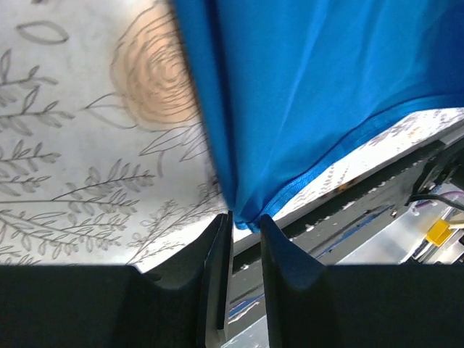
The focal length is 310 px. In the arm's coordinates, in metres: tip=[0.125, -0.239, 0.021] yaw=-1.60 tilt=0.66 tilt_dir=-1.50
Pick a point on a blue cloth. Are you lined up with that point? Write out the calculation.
Blue cloth: at (314, 70)
Going straight down, the gripper lands at: (236, 208)
Offset right in the picture ~ 0.047 m
Offset up in the picture ~ 0.055 m
Picture right, in the arm's axes = (cos(yaw), sin(yaw)) = (cos(-1.60), sin(-1.60)) = (-0.029, -1.000)
Picture up, in the arm's axes = (-sin(yaw), cos(yaw)) = (1.000, -0.029)
Move = offset right * picture right + offset up * picture up = 0.047 * (-0.029, -1.000) + 0.055 * (1.000, -0.029) = (0.054, -0.049) m
Goal = tip + move = (0.125, -0.239) + (0.054, -0.049) = (0.179, -0.288) m
Length of the move = sqrt(0.054**2 + (-0.049)**2) = 0.073 m
Lined up (within 0.02 m)? 0.073 >= 0.02, so no
